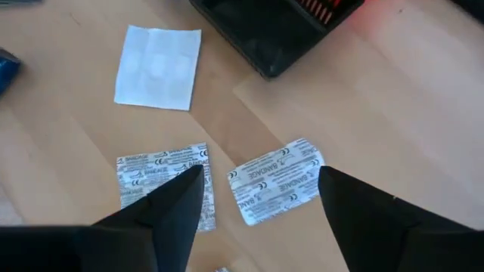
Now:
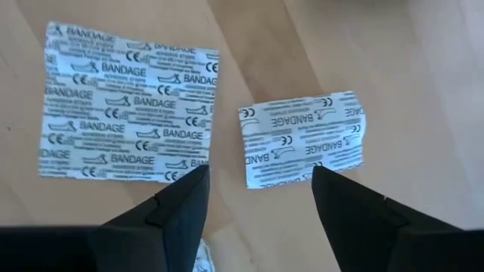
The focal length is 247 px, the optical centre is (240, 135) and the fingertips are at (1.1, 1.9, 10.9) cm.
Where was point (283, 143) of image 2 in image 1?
[260, 188]
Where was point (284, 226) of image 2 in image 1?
[283, 249]
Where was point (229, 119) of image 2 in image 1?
[222, 182]
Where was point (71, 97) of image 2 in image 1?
[133, 193]
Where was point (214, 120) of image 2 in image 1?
[213, 185]
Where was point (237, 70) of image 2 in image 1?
[220, 150]
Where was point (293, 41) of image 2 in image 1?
[253, 120]
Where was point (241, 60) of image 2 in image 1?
[221, 142]
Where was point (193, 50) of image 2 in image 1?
[190, 147]
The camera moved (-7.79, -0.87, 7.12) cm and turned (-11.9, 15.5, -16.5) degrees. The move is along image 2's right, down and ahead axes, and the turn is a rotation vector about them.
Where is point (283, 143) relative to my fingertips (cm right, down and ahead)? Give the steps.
In image 1: (260, 188)
Lens distortion: small
With the camera's turn undone = (260, 188) rotated by (11.9, -15.5, 16.5) degrees = (185, 131)
Parallax in x = 185 − 283 = -98 px
Pixels from centre = 185 − 240 = -55 px
Depth = (focal length × move right − pixels from centre × move ahead) ÷ parallax = (247 × (-7.79) − (-55) × 7.12) ÷ (-98) = (-1924.13 − (-391.6)) ÷ (-98) = -1532.53 ÷ (-98) = 15.6 cm
Right of the camera = (x − centre x) × depth ÷ focal length = (283 − 240) × 15.6 ÷ 247 = 2.7 cm
Down from the camera = (y − centre y) × depth ÷ focal length = (143 − 135) × 15.6 ÷ 247 = 0.5 cm
Offset = (right, down, depth) − fingertips = (2.7, 0.5, 15.6) − (1.1, 1.9, 10.9) = (1.6, -1.4, 4.7) cm
Between the fingers? no
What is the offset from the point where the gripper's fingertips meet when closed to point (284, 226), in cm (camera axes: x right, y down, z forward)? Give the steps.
In image 1: (283, 249)
Lens distortion: small
With the camera's turn undone = (283, 249) rotated by (11.9, -15.5, 16.5) degrees = (191, 190)
Parallax in x = 191 − 284 = -93 px
Pixels from centre = 191 − 240 = -49 px
Depth = (focal length × move right − pixels from centre × move ahead) ÷ parallax = (247 × (-7.79) − (-49) × 7.12) ÷ (-93) = (-1924.13 − (-348.88)) ÷ (-93) = -1575.25 ÷ (-93) = 16.9 cm
Right of the camera = (x − centre x) × depth ÷ focal length = (284 − 240) × 16.9 ÷ 247 = 3.0 cm
Down from the camera = (y − centre y) × depth ÷ focal length = (226 − 135) × 16.9 ÷ 247 = 6.2 cm
Offset = (right, down, depth) − fingertips = (3.0, 6.2, 16.9) − (1.1, 1.9, 10.9) = (1.9, 4.3, 6.0) cm
Between the fingers? no
